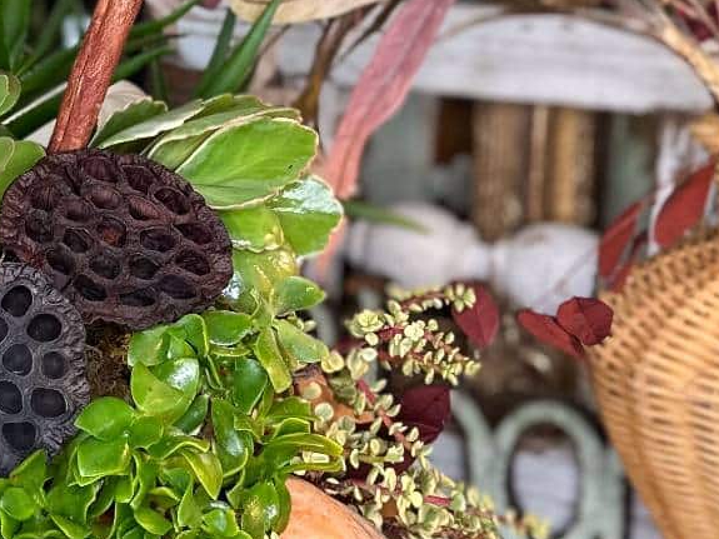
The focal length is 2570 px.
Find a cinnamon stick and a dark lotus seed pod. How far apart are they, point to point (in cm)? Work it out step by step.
Cinnamon stick: pixel (104, 44), depth ≈ 89.9 cm
Dark lotus seed pod: pixel (116, 235), depth ≈ 84.2 cm
Gap in the image plane ≈ 6.5 cm
Depth gap = 89.9 − 84.2 = 5.7 cm
Straight-line distance = √(gap in the image plane² + depth gap²) = √(6.5² + 5.7²) = 8.6 cm
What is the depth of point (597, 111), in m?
1.339
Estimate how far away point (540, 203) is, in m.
1.355
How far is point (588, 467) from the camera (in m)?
1.260
